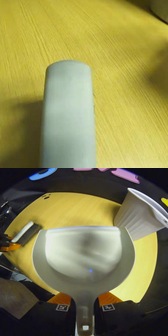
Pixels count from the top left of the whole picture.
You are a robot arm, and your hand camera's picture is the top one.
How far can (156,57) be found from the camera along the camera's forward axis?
0.860 ft

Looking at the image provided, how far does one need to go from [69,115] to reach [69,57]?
15.0 cm

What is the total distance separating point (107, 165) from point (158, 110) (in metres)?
0.10

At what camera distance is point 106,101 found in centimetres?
20.6

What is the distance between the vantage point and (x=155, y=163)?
0.17 m

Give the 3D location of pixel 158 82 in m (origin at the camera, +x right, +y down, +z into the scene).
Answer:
(0.100, -0.008, 0.237)

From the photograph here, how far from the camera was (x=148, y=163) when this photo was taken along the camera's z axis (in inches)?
6.84

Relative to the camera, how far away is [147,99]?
0.22m

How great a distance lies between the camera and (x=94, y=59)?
23.7 cm

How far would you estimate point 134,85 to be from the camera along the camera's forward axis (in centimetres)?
22.5

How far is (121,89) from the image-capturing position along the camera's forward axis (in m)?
0.22

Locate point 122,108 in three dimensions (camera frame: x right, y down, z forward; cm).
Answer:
(4.4, 3.0, 20.5)

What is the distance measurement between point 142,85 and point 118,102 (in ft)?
0.15
